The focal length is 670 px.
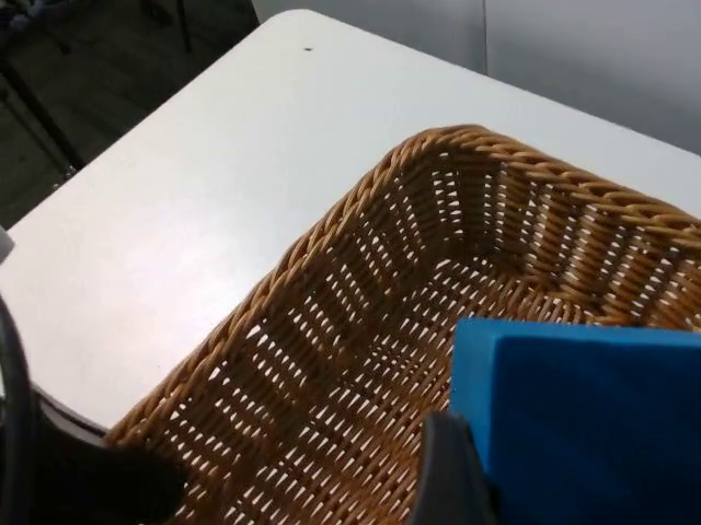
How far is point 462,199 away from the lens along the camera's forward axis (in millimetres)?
417

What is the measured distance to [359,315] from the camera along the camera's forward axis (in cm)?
41.6

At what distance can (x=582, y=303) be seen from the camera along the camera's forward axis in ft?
1.348

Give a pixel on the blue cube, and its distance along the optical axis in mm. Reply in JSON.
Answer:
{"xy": [581, 421], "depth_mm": 100}

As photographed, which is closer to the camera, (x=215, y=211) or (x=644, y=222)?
(x=644, y=222)

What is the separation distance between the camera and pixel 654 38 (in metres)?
0.554

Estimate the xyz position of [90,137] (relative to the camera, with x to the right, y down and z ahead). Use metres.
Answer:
(-0.743, -0.416, 1.932)

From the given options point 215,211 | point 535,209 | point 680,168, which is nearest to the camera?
point 535,209

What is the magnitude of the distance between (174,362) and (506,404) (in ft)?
1.479

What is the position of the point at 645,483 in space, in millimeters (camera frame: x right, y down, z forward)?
(44, 30, 99)

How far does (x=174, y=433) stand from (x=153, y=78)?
192.0cm

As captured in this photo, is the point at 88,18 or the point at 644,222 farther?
the point at 88,18

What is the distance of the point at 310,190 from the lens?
60.2cm

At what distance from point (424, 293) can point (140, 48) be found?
198.9 cm

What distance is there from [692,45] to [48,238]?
57.7 cm

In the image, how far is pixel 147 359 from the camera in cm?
52.6

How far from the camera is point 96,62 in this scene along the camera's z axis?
214.3 centimetres

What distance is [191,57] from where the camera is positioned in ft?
6.769
